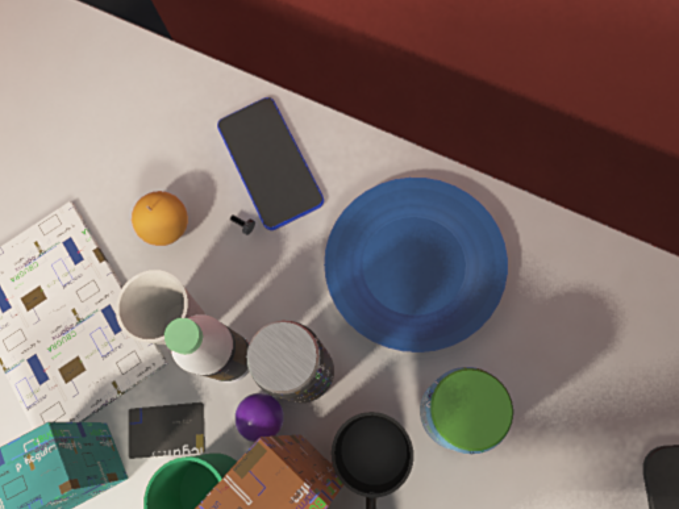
- range to the phone at pixel (270, 163): 73.3 centimetres.
- point (355, 101) distance from lens: 119.1 centimetres.
- lens-to-cup at pixel (153, 305) distance: 66.0 centimetres.
- the jar at pixel (290, 362) vs the book at pixel (57, 321) closest: The jar.
- point (374, 280) depth value: 69.0 centimetres.
